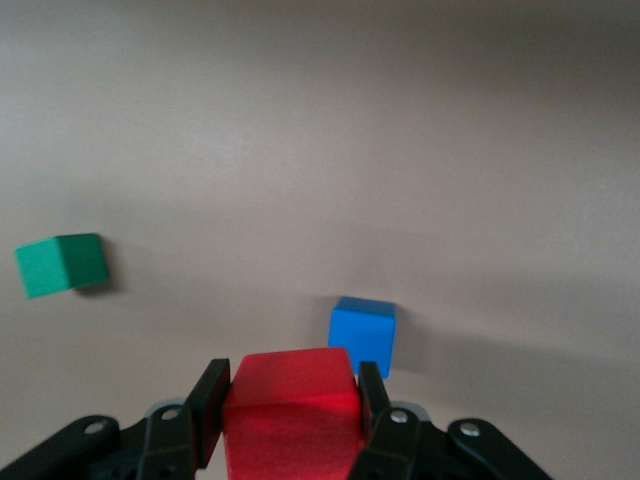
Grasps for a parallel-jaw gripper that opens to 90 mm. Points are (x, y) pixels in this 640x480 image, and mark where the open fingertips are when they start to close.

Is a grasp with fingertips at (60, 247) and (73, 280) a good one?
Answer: No

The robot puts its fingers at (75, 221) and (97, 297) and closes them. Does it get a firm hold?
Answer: Yes

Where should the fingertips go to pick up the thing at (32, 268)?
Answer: [[67, 307], [70, 217]]

